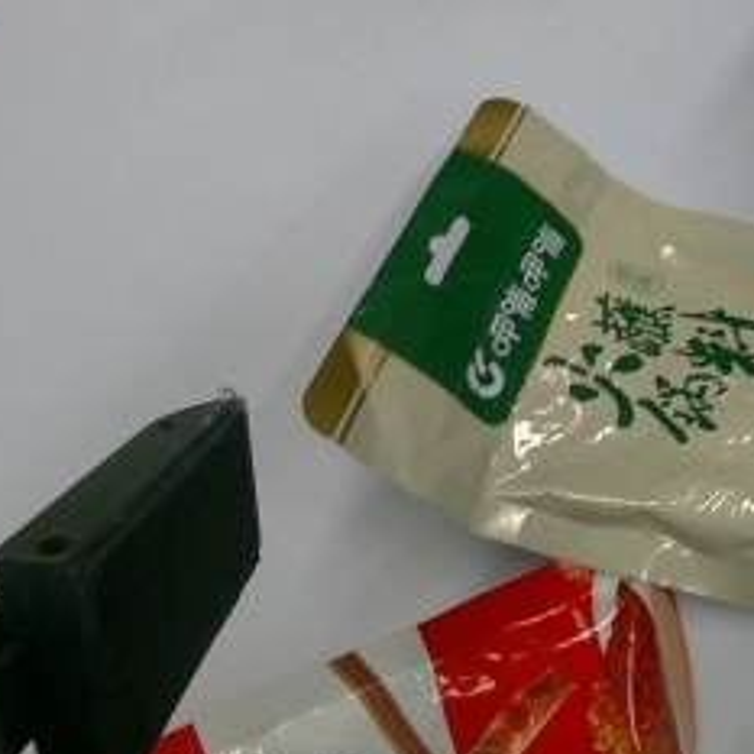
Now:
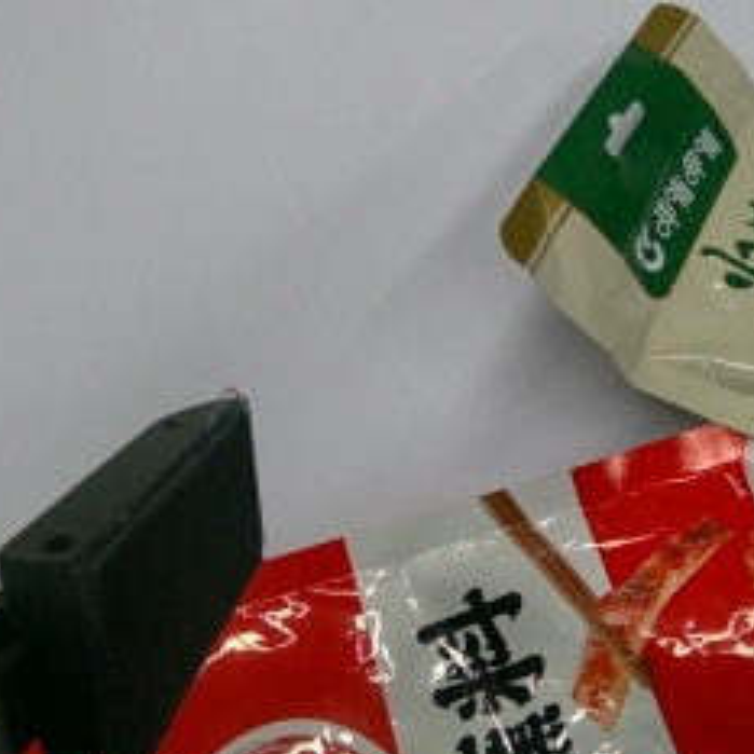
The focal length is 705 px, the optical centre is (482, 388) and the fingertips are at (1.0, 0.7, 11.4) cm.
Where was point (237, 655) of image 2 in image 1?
out of view
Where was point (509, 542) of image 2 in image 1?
[361, 706]
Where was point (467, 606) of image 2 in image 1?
out of view
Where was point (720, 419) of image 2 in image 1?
[565, 555]
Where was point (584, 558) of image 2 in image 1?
[431, 723]
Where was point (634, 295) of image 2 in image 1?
[466, 432]
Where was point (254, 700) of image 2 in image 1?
out of view
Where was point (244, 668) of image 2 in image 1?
out of view
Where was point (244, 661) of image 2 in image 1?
out of view
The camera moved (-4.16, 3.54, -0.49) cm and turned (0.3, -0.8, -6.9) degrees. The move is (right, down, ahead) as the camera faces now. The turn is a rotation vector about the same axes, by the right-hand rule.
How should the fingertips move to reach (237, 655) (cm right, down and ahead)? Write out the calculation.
Same point in image 1: out of view, so can't triangulate
Depth by eye: about 16.3 cm
Right of the camera = (x - centre x) * depth / focal length = (237 - 482) * 16.3 / 705 = -5.7 cm
Down from the camera = (y - centre y) * depth / focal length = (655 - 388) * 16.3 / 705 = 6.2 cm
From the fingertips = (right, down, depth) - fingertips = (-5.7, 6.2, 16.3) - (1.0, 0.7, 11.4) = (-6.7, 5.5, 4.9) cm
Is that point where the fingertips would close? no
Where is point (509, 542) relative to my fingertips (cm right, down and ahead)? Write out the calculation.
Same point in image 1: (361, 706)
Lens distortion: small
Corrected for the turn = (361, 706) rotated by (-0.3, 0.8, 6.9) degrees = (333, 693)
Shift in x = 333 - 509 = -176 px
Pixels from centre = 333 - 482 = -149 px
Depth = (focal length * move right - pixels from centre * move ahead) / shift = (705 * (-4.16) - (-149) * (-0.49)) / (-176) = (-2932.8 - 73.01) / (-176) = -3005.81 / (-176) = 17.1 cm
Right of the camera = (x - centre x) * depth / focal length = (509 - 482) * 17.1 / 705 = 0.7 cm
Down from the camera = (y - centre y) * depth / focal length = (542 - 388) * 17.1 / 705 = 3.7 cm
From the fingertips = (right, down, depth) - fingertips = (0.7, 3.7, 17.1) - (1.0, 0.7, 11.4) = (-0.3, 3.0, 5.7) cm
Is that point where the fingertips would close? no
